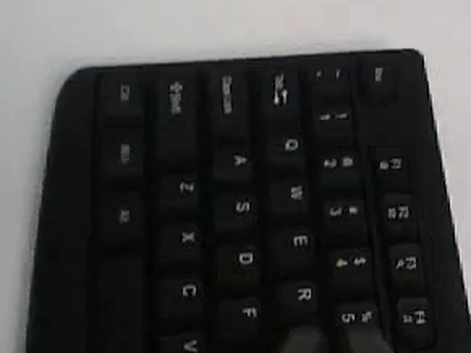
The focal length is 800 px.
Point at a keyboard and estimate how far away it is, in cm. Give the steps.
Pixel: (235, 203)
Opposite edges: (30, 318), (454, 240)
Apparent size = sqrt((454 - 30)**2 + (318 - 240)**2) = 431 px
Real size ~ 14.6 cm
Distance = focal length * real size / apparent size = 800 * 14.6 / 431 = 27.1 cm
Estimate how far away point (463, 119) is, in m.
0.32
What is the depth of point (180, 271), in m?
0.27
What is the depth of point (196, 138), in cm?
28.9
